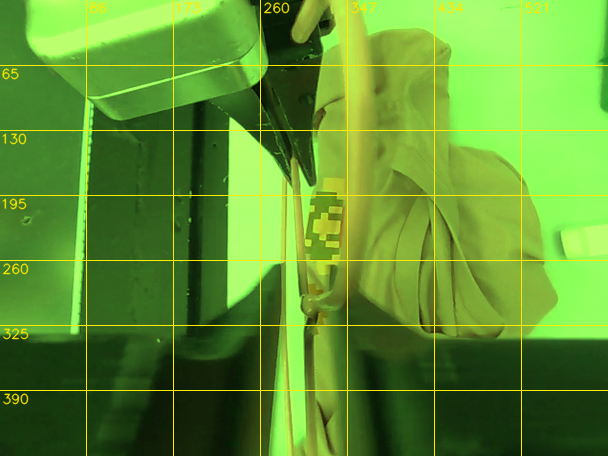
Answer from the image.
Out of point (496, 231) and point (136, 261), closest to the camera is point (496, 231).
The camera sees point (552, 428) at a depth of 3 cm.
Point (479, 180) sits 33 cm from the camera.
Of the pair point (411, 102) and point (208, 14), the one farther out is point (411, 102).
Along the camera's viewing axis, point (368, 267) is 34 cm out.
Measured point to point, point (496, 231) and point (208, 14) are 30 cm apart.
